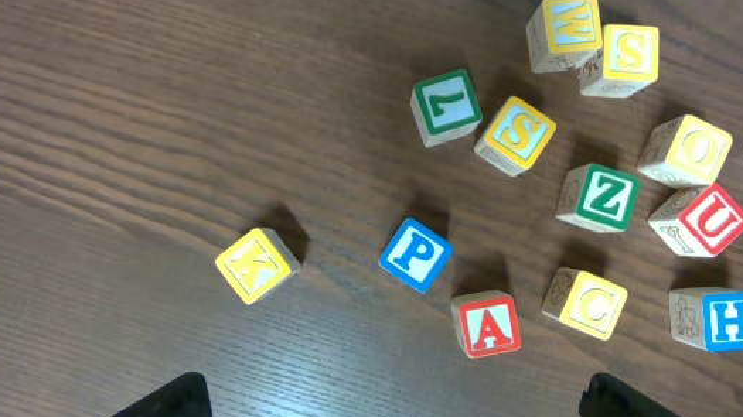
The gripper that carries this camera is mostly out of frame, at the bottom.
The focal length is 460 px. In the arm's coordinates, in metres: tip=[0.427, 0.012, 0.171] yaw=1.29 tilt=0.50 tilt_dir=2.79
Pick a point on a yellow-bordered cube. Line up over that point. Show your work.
Yellow-bordered cube: at (513, 140)
Spot straight below the gripper: (378, 306)
Offset right in the image: about 0.070 m
Offset up in the image: about 0.092 m
Image right, in the arm's axes = (cos(yaw), sin(yaw)) = (cos(1.29), sin(1.29)) = (0.277, 0.961)
Image up, in the arm's axes = (-sin(yaw), cos(yaw)) = (-0.961, 0.277)
Move = offset right * image right + offset up * image up = 0.070 * (0.277, 0.961) + 0.092 * (-0.961, 0.277) = (-0.069, 0.093) m
New position = tip + move = (0.427, 0.012) + (-0.069, 0.093) = (0.358, 0.105) m
Length of the move = sqrt((-0.069)^2 + 0.093^2) = 0.116 m
Lined up to begin with (within 0.02 m)? 0.116 >= 0.02, so no
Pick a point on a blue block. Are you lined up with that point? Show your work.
Blue block: at (730, 307)
Spot straight below the gripper: (378, 306)
Offset right in the image: about 0.190 m
Offset up in the image: about 0.004 m
Image right, in the arm's axes = (cos(yaw), sin(yaw)) = (cos(1.29), sin(1.29)) = (0.277, 0.961)
Image up, in the arm's axes = (-sin(yaw), cos(yaw)) = (-0.961, 0.277)
Move = offset right * image right + offset up * image up = 0.190 * (0.277, 0.961) + 0.004 * (-0.961, 0.277) = (0.049, 0.184) m
New position = tip + move = (0.427, 0.012) + (0.049, 0.184) = (0.476, 0.196) m
Length of the move = sqrt(0.049^2 + 0.184^2) = 0.190 m
Lined up (within 0.02 m)? 0.190 >= 0.02, so no
